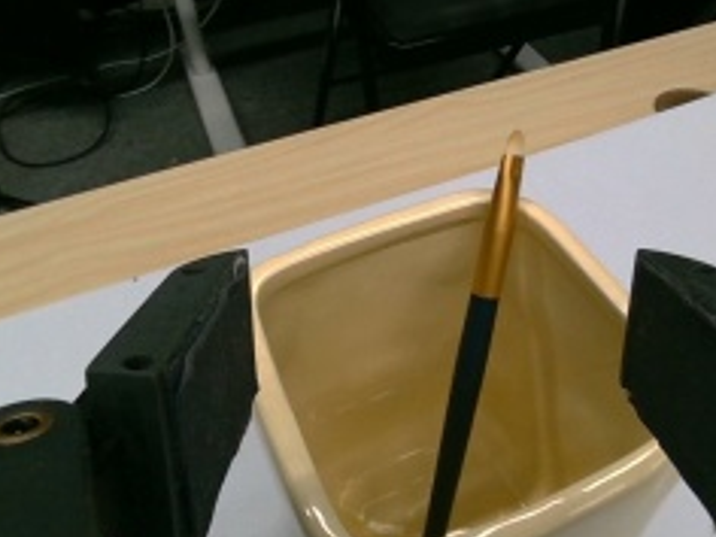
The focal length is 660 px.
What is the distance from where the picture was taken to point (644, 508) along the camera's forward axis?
129 mm

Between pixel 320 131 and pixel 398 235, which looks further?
pixel 320 131

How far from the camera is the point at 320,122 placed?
4.623 feet

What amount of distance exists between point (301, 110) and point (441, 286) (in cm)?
144.0

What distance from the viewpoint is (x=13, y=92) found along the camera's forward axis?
5.478ft

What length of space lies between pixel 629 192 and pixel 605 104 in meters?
0.112

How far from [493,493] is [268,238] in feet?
0.547

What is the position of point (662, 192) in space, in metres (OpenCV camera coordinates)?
(0.156, -0.039, 0.329)

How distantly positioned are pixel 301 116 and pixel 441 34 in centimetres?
63.9

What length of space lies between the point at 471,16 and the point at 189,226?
73.7 cm

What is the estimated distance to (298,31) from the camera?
5.982ft

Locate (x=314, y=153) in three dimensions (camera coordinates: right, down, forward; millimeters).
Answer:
(-25, -69, 401)

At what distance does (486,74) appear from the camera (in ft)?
4.934

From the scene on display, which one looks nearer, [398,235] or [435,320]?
[398,235]

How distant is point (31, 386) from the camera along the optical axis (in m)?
0.274

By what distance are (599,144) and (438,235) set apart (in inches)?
9.05

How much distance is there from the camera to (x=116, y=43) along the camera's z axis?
1837mm

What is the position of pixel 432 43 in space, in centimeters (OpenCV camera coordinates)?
(10.9, -32.2, 95.8)

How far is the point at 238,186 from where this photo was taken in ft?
1.262

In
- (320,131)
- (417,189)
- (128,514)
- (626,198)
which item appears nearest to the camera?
(128,514)

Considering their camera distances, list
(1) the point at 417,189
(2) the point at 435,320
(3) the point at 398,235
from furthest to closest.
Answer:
(1) the point at 417,189 → (2) the point at 435,320 → (3) the point at 398,235

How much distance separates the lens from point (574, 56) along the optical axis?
155.8 centimetres
